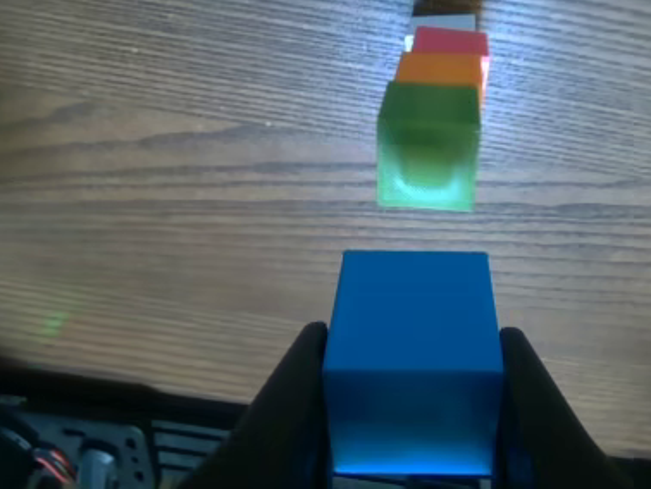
Q: How wide do my fingers need to spread to hold the green cube at (x=426, y=129)?
A: Around 26 millimeters across.
Q: Find the distance between the blue cube at (x=410, y=371) and the camera.
A: The camera is 77 millimeters from the blue cube at (x=410, y=371).
Q: Can you tell how far the green cube at (x=426, y=129) is from the camera?
A: Maybe 142 millimeters.
